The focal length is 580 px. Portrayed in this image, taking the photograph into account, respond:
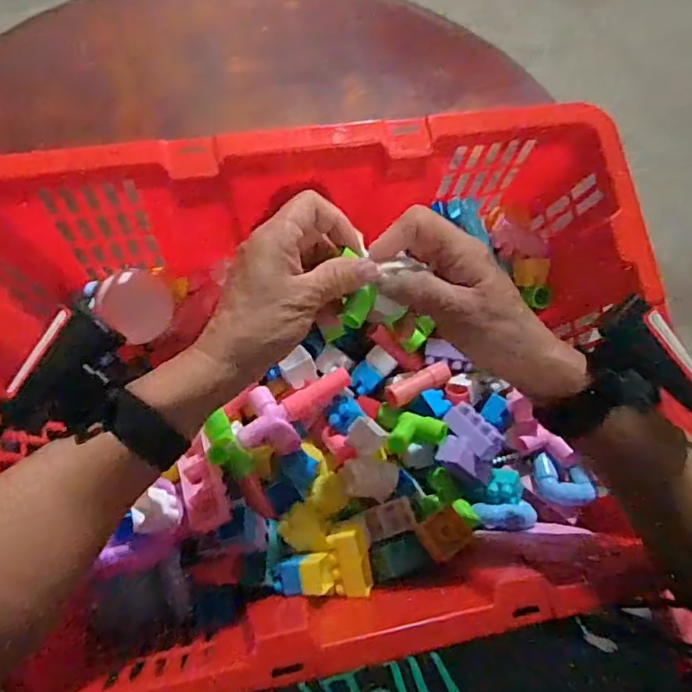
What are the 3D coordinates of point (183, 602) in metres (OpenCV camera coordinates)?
(-0.114, 0.180, 0.400)

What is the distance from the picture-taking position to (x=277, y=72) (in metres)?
0.788

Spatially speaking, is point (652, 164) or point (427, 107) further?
point (652, 164)

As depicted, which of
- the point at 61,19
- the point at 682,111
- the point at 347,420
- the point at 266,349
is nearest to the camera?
the point at 266,349

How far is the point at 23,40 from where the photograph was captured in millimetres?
701

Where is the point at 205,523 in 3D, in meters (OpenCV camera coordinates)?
(-0.095, 0.119, 0.386)

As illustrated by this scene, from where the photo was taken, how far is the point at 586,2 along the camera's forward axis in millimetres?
1708

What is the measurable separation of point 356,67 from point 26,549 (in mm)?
714

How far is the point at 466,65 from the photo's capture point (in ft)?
2.600

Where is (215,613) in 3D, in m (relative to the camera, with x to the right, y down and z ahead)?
(-0.091, 0.187, 0.397)

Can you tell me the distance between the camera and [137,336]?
0.466 metres

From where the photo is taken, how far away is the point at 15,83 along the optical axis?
0.692 m

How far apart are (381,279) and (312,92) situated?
535 mm

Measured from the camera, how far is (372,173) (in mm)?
462

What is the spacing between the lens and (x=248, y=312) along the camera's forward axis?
0.318 m

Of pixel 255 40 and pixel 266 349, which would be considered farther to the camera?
pixel 255 40

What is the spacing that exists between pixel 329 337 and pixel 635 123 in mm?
1470

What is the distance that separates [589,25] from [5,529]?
1.876 meters

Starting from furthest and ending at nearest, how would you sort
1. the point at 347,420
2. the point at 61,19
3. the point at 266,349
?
the point at 61,19
the point at 347,420
the point at 266,349

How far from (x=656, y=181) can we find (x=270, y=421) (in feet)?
4.854

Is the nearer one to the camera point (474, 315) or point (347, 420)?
point (474, 315)

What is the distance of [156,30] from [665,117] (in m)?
1.318

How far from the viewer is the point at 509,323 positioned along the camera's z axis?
1.115 feet
